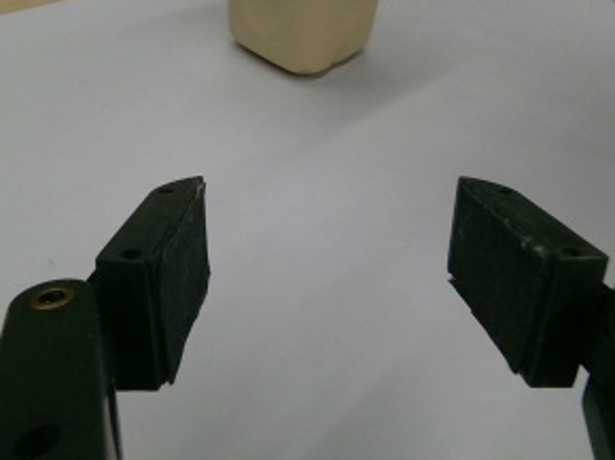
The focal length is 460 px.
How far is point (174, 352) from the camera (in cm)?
8.1
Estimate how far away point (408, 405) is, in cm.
16.9
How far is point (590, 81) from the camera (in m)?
0.347
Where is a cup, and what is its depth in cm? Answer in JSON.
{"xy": [308, 11], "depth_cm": 27.0}
